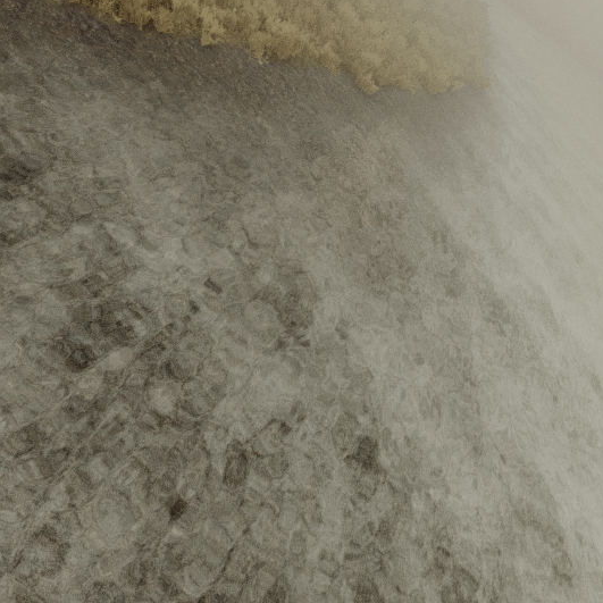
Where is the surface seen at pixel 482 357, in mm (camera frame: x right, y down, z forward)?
(3308, 1005, 6651)

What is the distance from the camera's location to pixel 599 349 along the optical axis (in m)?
9.45

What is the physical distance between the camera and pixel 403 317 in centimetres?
602

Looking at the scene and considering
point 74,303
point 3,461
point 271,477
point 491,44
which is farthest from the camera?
point 491,44

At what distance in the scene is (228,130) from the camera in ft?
19.1

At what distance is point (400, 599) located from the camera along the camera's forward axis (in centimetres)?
405

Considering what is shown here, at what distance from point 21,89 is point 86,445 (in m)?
4.23

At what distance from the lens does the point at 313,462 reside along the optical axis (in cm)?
421

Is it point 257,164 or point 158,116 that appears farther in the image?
point 257,164

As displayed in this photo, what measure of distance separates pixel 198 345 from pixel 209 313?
42 centimetres

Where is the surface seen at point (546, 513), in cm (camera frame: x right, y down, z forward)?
(382, 329, 575)

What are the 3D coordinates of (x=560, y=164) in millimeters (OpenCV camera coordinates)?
(11913, -6345, 16230)

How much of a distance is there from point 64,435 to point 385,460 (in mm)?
3544

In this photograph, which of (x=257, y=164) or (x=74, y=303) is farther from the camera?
(x=257, y=164)

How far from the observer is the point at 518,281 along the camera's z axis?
8761mm

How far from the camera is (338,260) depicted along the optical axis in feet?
19.1

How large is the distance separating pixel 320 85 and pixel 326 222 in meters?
3.99

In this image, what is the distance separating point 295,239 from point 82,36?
13.7 feet

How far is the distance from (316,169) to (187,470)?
17.0 feet

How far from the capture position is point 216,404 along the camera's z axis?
3938mm

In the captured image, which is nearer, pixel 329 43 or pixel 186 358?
pixel 186 358

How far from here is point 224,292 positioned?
4.55 metres

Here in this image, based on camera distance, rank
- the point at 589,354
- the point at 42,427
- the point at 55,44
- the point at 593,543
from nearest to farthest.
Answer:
the point at 42,427 < the point at 55,44 < the point at 593,543 < the point at 589,354
